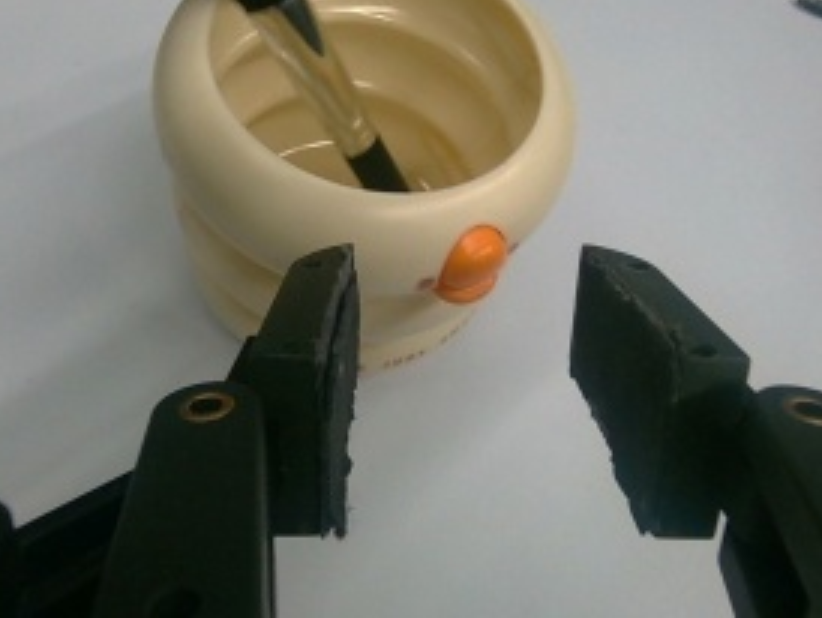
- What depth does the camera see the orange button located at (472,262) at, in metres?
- Estimated at 0.139 metres.
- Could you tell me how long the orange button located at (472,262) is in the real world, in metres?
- Around 0.020 metres long.
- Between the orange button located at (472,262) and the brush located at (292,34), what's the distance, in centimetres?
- Roughly 7.1 centimetres.
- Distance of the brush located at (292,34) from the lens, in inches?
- It's roughly 6.2 inches from the lens.
